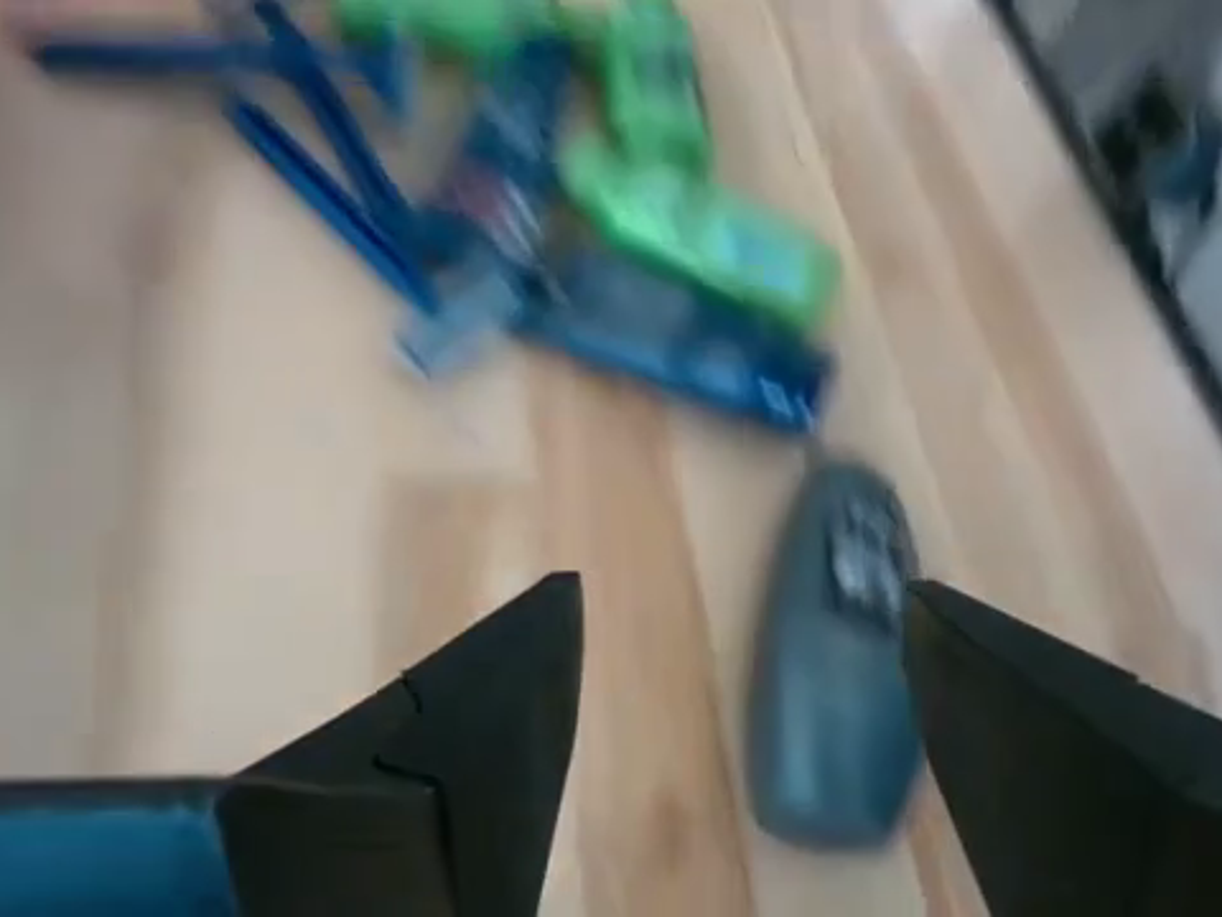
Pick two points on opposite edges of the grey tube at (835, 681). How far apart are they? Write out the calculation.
True size ≈ 10.1 cm
Endpoints: (835, 457), (835, 846)
Size in pixels = 846 - 457 = 389 px
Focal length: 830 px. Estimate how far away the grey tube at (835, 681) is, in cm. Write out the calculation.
Depth = focal length · true size / size in pixels = 830 · 10.1 / 389 = 21.6 cm
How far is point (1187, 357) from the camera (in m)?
0.303
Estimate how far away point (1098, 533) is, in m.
0.259
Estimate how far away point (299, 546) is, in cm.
18.9
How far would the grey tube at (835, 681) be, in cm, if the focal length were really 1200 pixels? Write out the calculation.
Depth = focal length · true size / size in pixels = 1200 · 10.1 / 389 = 31.2 cm
